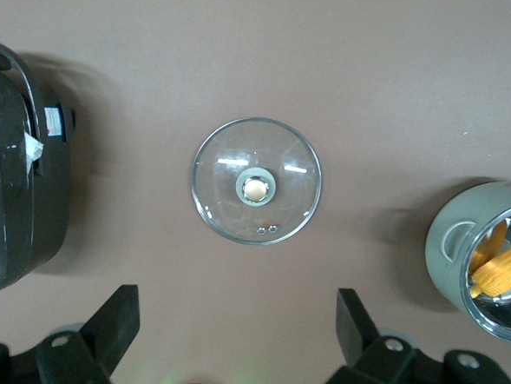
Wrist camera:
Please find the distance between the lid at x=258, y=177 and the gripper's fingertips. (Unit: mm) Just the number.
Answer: 420
